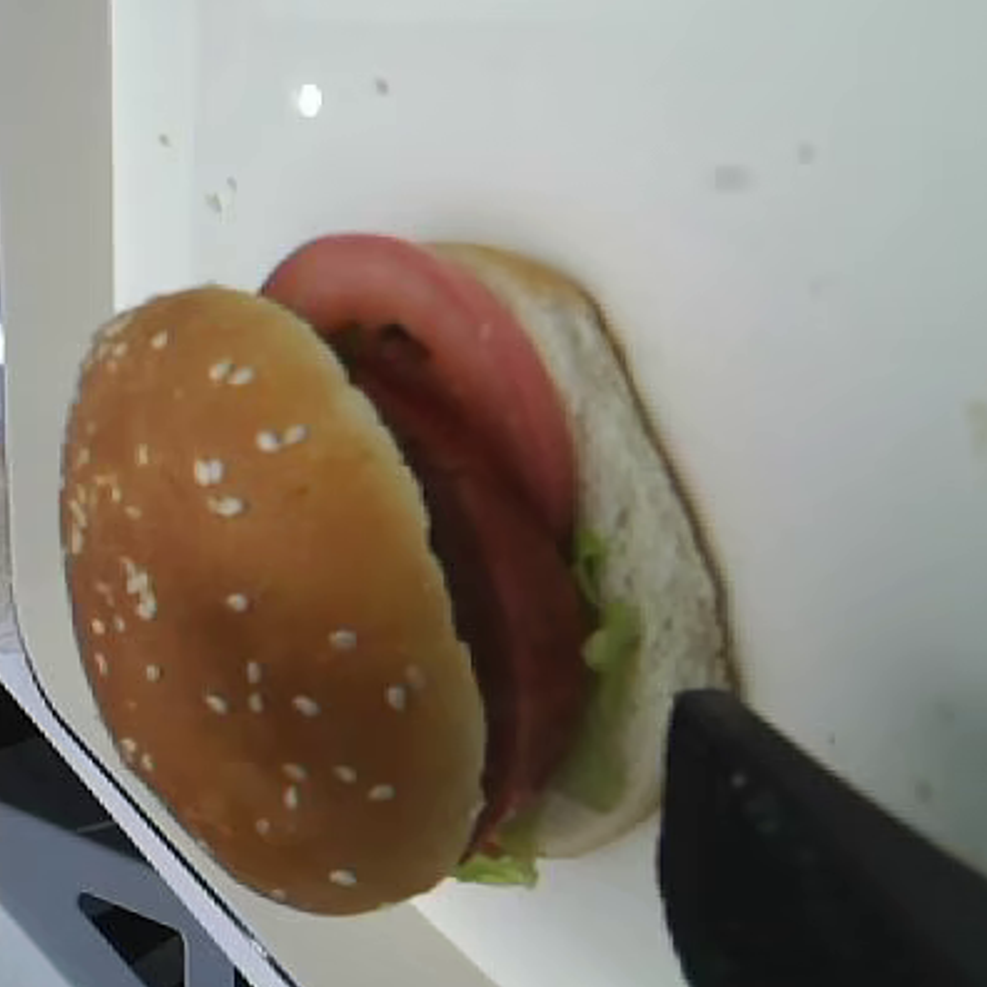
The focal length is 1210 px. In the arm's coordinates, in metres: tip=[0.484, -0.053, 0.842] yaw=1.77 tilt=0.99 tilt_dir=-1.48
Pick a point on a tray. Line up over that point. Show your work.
Tray: at (806, 120)
Going straight down, the gripper lands at: (688, 650)
Error right in the image ≈ 0.002 m
Error up in the image ≈ 0.062 m
Image right, in the arm's axes = (cos(yaw), sin(yaw)) = (cos(1.77), sin(1.77)) = (-0.198, 0.980)
Image up, in the arm's axes = (-sin(yaw), cos(yaw)) = (-0.980, -0.198)
Move = error right × image right + error up × image up = 0.002 × (-0.198, 0.980) + 0.062 × (-0.980, -0.198) = (-0.061, -0.010) m
Target = tip + move = (0.484, -0.053) + (-0.061, -0.010) = (0.423, -0.063) m
Distance to move = √((-0.061)² + (-0.010)²) = 0.062 m
Lined up already (within 0.02 m)? 0.062 ≥ 0.02, so no
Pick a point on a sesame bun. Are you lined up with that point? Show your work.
Sesame bun: at (280, 669)
Going straight down, the gripper lands at: (688, 650)
Error right in the image ≈ -0.017 m
Error up in the image ≈ 0.003 m
Image right, in the arm's axes = (cos(yaw), sin(yaw)) = (cos(1.77), sin(1.77)) = (-0.198, 0.980)
Image up, in the arm's axes = (-sin(yaw), cos(yaw)) = (-0.980, -0.198)
Move = error right × image right + error up × image up = -0.017 × (-0.198, 0.980) + 0.003 × (-0.980, -0.198) = (0.000, -0.017) m
Target = tip + move = (0.484, -0.053) + (0.000, -0.017) = (0.484, -0.070) m
Distance to move = √(0.000² + (-0.017)²) = 0.017 m
Lined up (within 0.02 m)? 0.017 < 0.02, so yes
